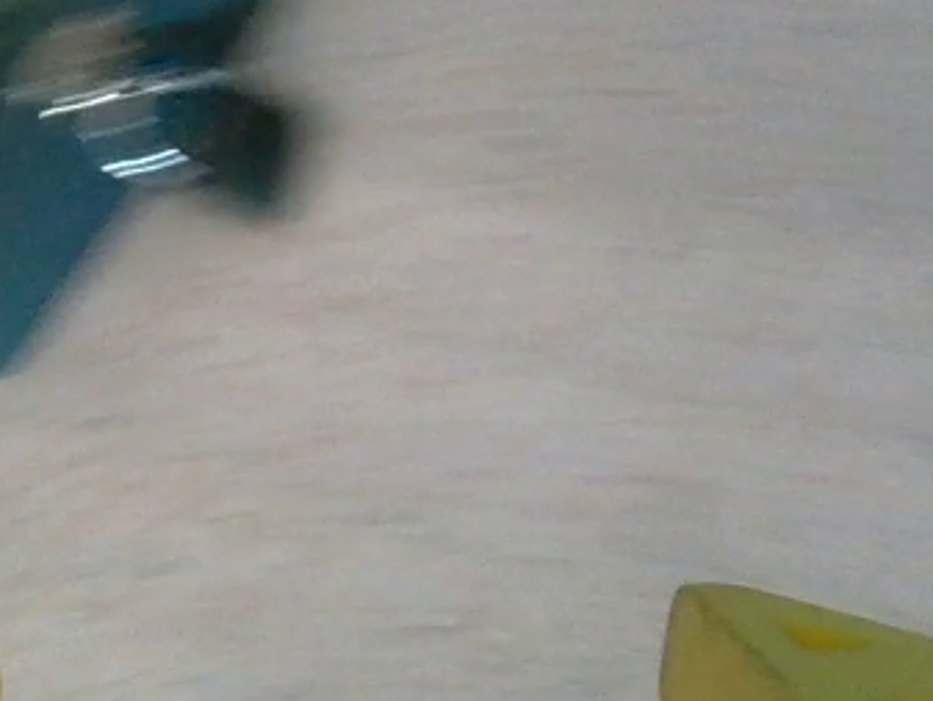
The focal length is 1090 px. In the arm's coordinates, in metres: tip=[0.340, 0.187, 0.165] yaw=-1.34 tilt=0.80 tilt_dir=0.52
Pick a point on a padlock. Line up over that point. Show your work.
Padlock: at (175, 134)
Spot straight below the gripper: (527, 599)
Offset right in the picture ≈ -0.072 m
Offset up in the picture ≈ 0.105 m
Picture right, in the arm's axes = (cos(yaw), sin(yaw)) = (cos(-1.34), sin(-1.34)) = (0.229, -0.973)
Picture up, in the arm's axes = (-sin(yaw), cos(yaw)) = (0.973, 0.229)
Move = offset right × picture right + offset up × picture up = -0.072 × (0.229, -0.973) + 0.105 × (0.973, 0.229) = (0.086, 0.094) m
Goal = tip + move = (0.340, 0.187) + (0.086, 0.094) = (0.426, 0.281) m
Length of the move = √(0.086² + 0.094²) = 0.127 m
Lined up already (within 0.02 m)? 0.127 ≥ 0.02, so no
